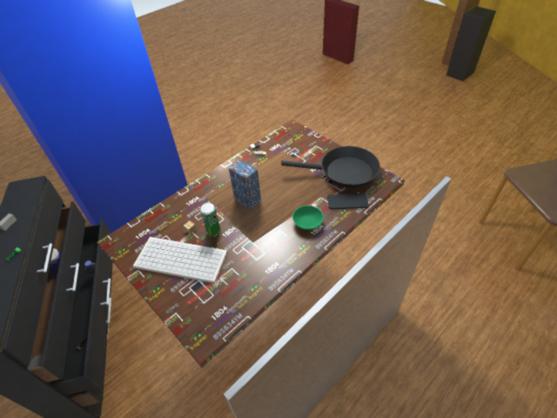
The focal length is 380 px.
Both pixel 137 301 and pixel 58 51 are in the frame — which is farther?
pixel 137 301

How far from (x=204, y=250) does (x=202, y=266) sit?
66 millimetres

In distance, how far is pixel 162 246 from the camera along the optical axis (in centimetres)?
136.6

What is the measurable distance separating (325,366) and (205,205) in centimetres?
80.6

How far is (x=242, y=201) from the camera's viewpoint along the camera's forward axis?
1.49 m

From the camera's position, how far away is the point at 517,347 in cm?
199.7

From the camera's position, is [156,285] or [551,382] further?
[551,382]

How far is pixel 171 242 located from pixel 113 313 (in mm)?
1151

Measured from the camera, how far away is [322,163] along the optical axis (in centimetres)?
159.1

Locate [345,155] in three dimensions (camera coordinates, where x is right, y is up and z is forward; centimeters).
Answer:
(29.5, 23.4, 166.6)

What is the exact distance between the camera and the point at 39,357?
151.9 centimetres

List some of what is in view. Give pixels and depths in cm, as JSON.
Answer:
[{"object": "keyboard", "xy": [181, 259], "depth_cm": 132.6}, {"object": "bowl", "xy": [307, 217], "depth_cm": 144.6}, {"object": "pan", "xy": [345, 166], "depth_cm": 162.7}, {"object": "can", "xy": [211, 219], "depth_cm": 133.3}]

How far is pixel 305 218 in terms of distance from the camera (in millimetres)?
1443

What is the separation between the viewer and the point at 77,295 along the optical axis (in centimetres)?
193.3

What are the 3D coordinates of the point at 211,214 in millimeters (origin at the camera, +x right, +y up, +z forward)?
(-230, -20, 1318)

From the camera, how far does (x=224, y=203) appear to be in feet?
4.99

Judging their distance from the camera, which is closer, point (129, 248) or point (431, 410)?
point (129, 248)

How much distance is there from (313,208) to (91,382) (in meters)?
1.17
